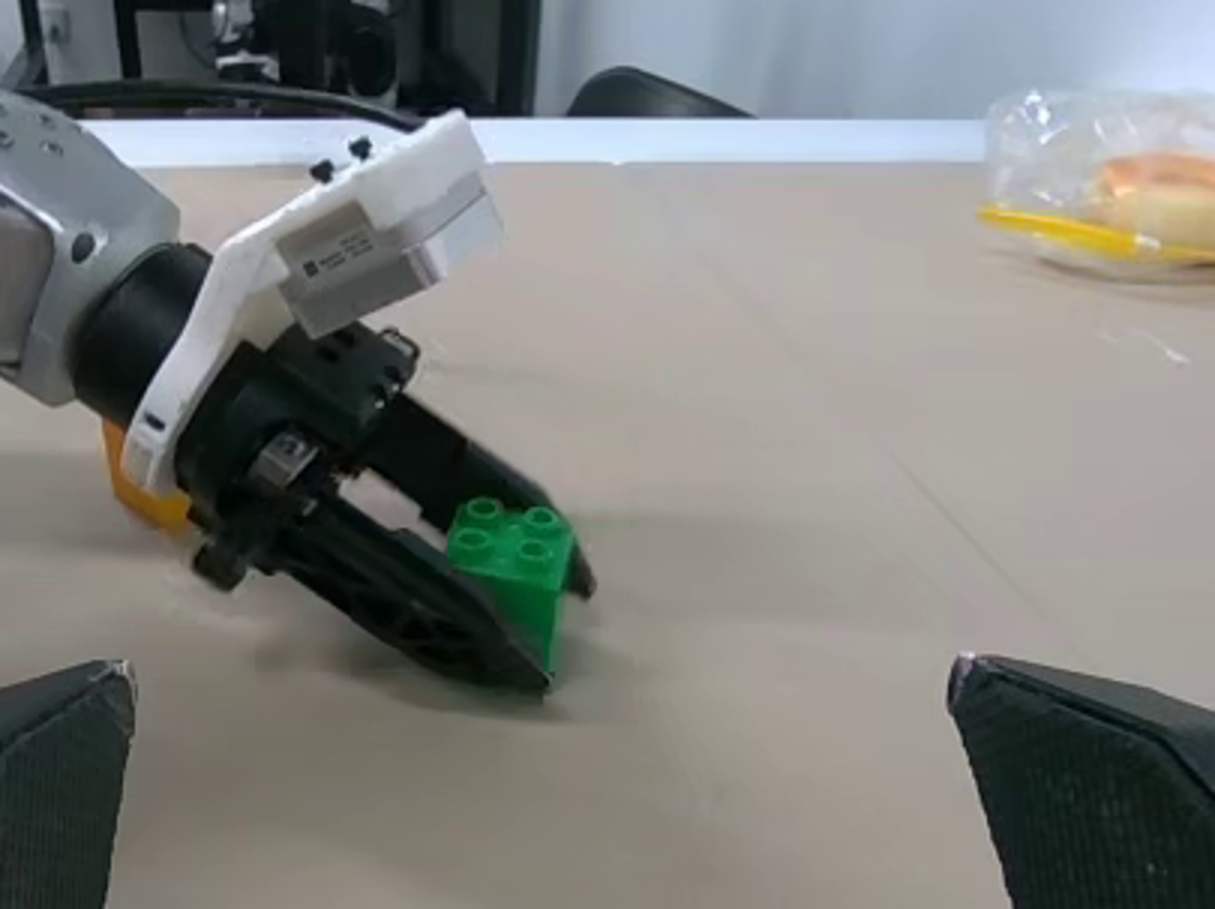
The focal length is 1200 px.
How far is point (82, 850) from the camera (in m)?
0.086
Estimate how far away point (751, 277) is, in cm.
55.5
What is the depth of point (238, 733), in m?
0.282
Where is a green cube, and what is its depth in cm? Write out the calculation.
Pixel: (517, 553)
Edge pixels: (463, 572), (563, 592)
Span in pixels = √((563 - 463)² + (592 - 572)²) = 102 px
Actual span ≈ 2.4 cm
Distance from the camera = focal length × actual span / span in pixels = 1200 × 2.4 / 102 = 28.2 cm
